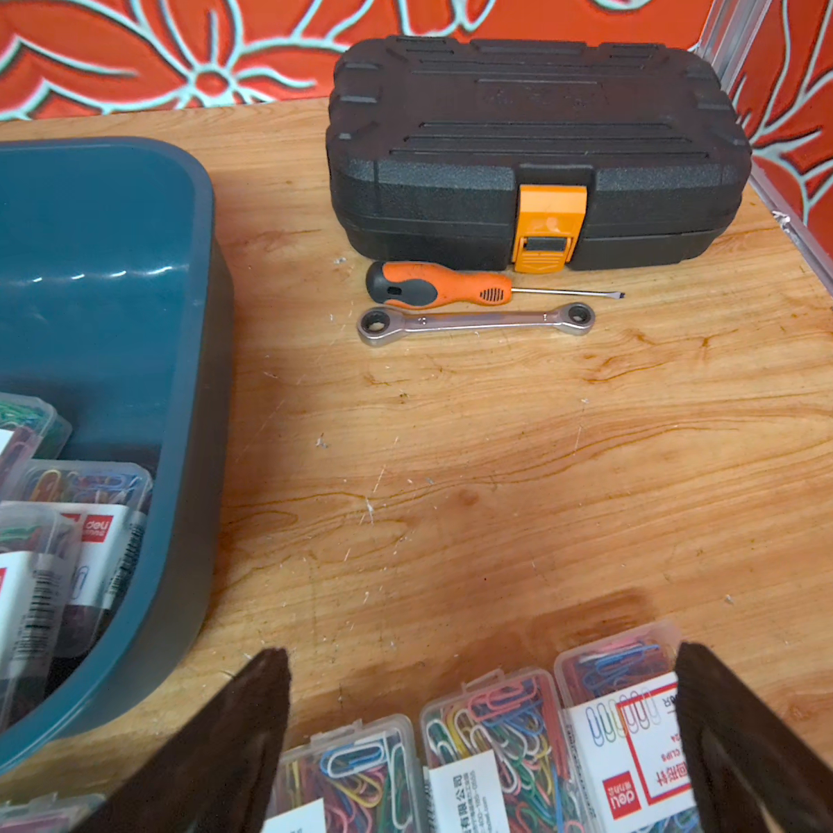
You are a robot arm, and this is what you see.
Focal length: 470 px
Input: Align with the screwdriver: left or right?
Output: Going by the photo, left.
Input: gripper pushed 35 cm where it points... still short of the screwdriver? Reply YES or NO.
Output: NO
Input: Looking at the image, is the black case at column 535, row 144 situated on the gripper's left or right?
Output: The answer is right.
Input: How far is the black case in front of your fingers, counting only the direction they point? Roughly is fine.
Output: 22 cm more.
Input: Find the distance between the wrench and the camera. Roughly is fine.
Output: The depth is 27 cm.
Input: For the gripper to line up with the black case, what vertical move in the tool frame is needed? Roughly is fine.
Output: Roughly 9 cm up.
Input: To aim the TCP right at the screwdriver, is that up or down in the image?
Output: Nudge it up.
